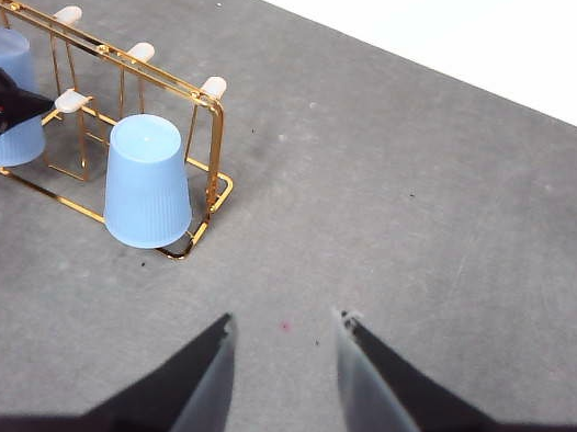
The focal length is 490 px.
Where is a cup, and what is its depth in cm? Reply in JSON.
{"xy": [147, 201], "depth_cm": 42.7}
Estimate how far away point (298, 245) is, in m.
0.56
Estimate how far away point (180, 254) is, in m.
0.52
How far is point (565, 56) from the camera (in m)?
0.74
